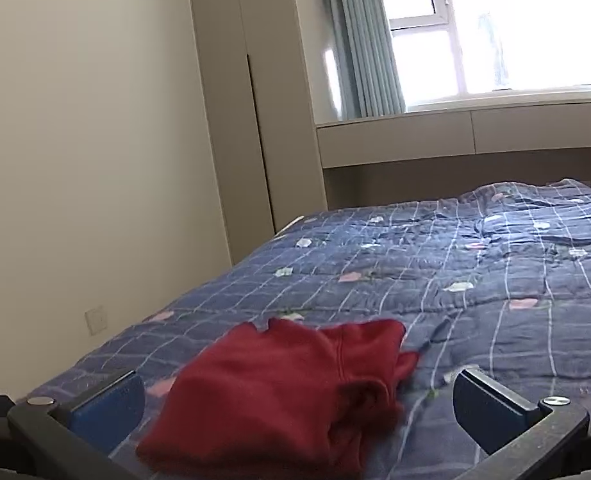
Point (139, 240) appears at a camera distance of 6 feet.
The estimated depth of point (434, 67) from the camera is 8 feet.
Point (293, 265) is at a depth of 3 feet.
